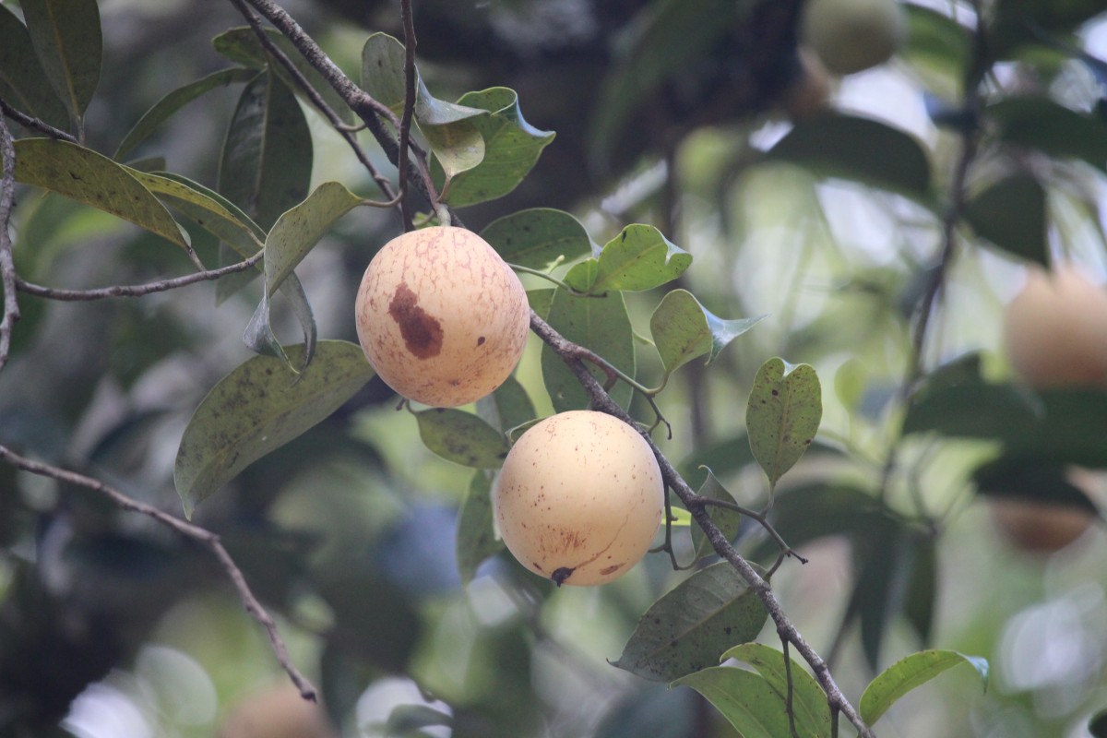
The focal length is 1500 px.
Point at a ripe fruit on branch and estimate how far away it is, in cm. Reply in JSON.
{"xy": [442, 316], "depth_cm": 50.0}
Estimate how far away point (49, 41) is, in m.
0.58
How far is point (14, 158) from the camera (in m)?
0.52
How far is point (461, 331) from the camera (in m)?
0.50
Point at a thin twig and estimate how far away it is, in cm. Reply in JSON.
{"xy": [134, 287], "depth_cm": 52.9}
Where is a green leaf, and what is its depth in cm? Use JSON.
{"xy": [261, 414], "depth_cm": 56.0}
